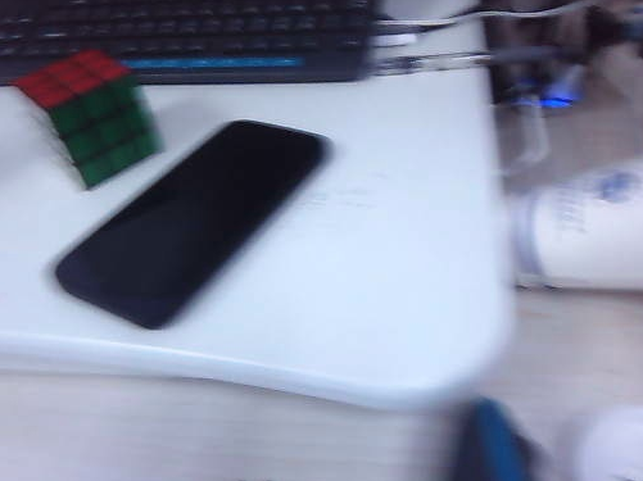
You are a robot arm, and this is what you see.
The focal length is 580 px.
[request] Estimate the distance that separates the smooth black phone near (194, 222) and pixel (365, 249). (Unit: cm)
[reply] Close to 9.6 centimetres.
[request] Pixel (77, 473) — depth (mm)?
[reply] That's 292 millimetres.
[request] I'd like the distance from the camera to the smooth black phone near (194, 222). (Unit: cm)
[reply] The smooth black phone near (194, 222) sits about 32.2 centimetres away.
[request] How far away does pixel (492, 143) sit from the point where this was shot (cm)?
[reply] Close to 36.0 centimetres.
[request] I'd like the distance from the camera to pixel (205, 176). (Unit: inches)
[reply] The camera is 13.9 inches from pixel (205, 176).
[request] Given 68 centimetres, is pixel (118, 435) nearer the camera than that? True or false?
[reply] true
